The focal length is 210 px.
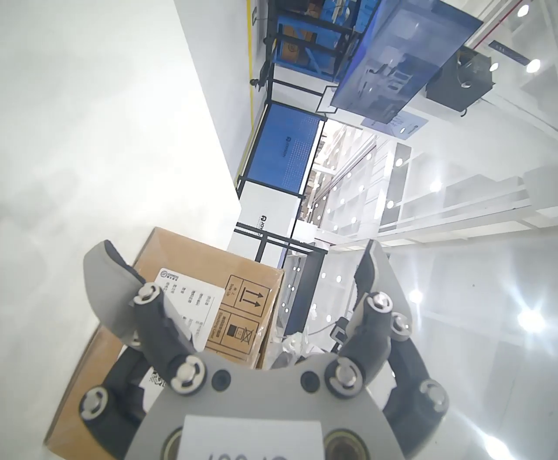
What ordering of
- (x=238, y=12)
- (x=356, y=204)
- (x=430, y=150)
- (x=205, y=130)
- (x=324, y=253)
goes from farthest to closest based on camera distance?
(x=356, y=204) → (x=430, y=150) → (x=238, y=12) → (x=324, y=253) → (x=205, y=130)

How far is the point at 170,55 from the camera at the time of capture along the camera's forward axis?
0.565 feet

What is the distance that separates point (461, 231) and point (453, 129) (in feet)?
5.754

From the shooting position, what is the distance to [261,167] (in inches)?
136.30

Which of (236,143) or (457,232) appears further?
(457,232)

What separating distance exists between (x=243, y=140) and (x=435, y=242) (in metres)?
4.040

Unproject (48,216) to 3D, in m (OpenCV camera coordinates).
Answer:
(-0.133, -0.010, 0.118)

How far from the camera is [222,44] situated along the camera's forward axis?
1490 millimetres

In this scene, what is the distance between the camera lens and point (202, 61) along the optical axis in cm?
132.1

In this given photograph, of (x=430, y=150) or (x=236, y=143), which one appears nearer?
(x=236, y=143)

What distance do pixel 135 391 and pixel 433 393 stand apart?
100 millimetres

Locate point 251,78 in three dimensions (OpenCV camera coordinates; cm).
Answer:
(-18.4, -186.7, 244.2)

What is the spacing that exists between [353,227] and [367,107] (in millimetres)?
3230

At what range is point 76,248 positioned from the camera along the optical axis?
0.148m

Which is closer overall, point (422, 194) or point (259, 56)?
point (259, 56)

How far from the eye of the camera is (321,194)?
19.707ft

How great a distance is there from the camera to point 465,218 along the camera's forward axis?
3494mm

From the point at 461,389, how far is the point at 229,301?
15.895 ft

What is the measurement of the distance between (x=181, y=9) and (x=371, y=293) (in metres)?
1.527

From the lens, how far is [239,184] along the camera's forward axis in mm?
3375

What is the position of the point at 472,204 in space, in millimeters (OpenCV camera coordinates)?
(3620, -504, 3456)

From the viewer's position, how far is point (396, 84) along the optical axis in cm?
210.3

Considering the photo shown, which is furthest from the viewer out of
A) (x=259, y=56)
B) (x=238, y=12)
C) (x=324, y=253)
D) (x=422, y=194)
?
(x=422, y=194)
